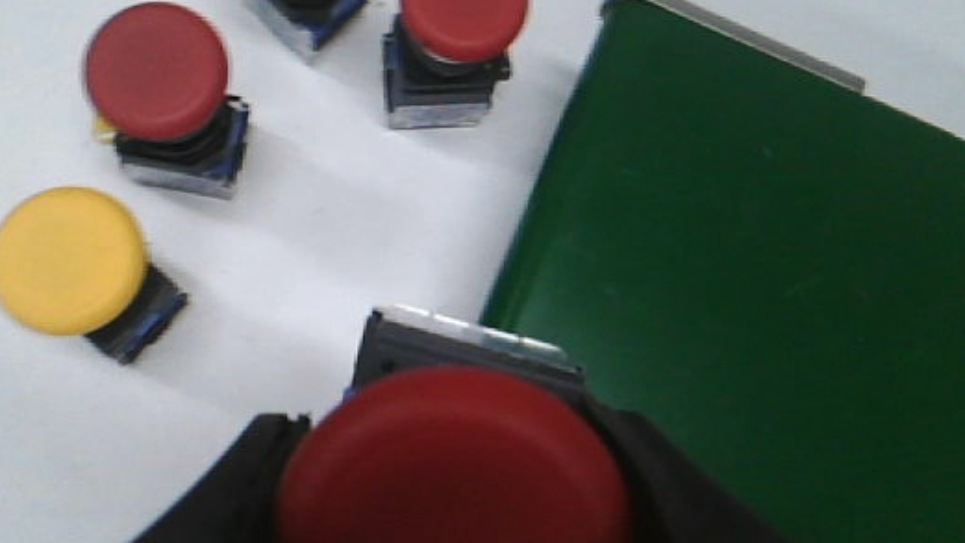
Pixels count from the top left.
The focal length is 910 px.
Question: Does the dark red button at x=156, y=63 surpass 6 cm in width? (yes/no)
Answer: No

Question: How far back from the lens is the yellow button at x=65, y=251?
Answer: 23.2 cm

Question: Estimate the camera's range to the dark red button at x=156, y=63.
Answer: 24.5 cm

